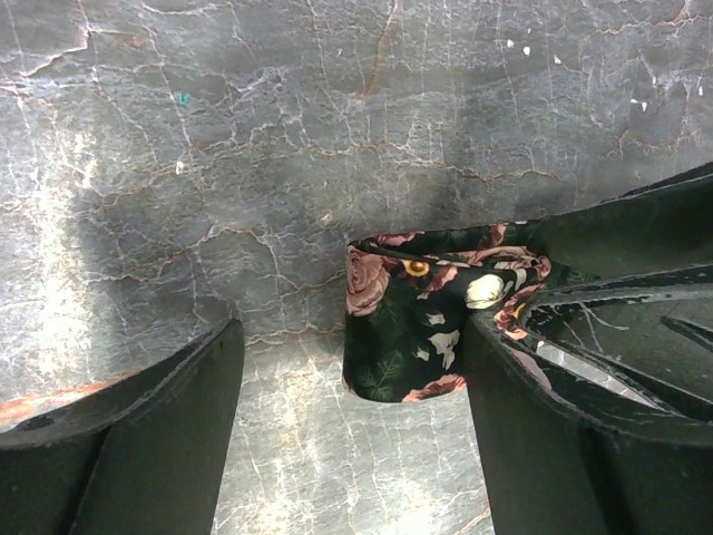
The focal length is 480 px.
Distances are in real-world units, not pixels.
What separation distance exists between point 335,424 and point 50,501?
0.408 feet

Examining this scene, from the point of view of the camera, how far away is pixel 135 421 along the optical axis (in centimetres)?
7.6

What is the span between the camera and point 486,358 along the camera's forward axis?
0.12 m

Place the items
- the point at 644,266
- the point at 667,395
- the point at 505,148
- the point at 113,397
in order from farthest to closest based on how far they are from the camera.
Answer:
the point at 505,148 → the point at 644,266 → the point at 667,395 → the point at 113,397

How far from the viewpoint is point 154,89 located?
0.13 m

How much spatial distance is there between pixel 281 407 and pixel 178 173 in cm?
8.3

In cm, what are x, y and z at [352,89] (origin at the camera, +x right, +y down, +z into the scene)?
(-0.1, -5.4, 14.8)

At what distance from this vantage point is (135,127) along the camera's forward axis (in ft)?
0.42

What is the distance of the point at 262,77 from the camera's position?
0.452 ft

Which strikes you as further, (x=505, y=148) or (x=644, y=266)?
(x=505, y=148)

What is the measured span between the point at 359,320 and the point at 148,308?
62mm

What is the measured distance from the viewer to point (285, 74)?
0.14m

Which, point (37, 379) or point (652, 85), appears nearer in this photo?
point (37, 379)

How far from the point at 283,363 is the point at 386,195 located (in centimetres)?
6.5

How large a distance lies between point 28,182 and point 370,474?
148 mm

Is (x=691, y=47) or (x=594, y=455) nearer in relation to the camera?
(x=594, y=455)

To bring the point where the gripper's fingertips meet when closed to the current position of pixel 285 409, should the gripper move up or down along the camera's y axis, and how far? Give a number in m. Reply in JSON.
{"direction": "down", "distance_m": 0.030}

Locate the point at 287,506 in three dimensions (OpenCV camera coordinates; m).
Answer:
(-0.025, 0.087, 0.174)

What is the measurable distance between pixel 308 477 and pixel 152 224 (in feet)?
0.34

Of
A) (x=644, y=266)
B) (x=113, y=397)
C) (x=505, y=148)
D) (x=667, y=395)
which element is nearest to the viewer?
(x=113, y=397)

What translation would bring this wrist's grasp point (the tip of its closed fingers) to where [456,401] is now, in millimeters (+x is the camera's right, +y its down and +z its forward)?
(41, 34, 41)

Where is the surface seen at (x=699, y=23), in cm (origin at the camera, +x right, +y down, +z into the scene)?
(13.6, -9.6, 18.9)

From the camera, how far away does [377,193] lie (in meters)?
0.16

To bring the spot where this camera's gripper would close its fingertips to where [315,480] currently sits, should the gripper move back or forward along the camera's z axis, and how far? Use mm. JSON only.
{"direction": "forward", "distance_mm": 27}

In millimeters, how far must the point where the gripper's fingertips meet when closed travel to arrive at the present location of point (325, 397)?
35

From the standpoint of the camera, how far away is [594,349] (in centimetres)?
13.2

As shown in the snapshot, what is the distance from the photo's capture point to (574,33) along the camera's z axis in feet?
0.56
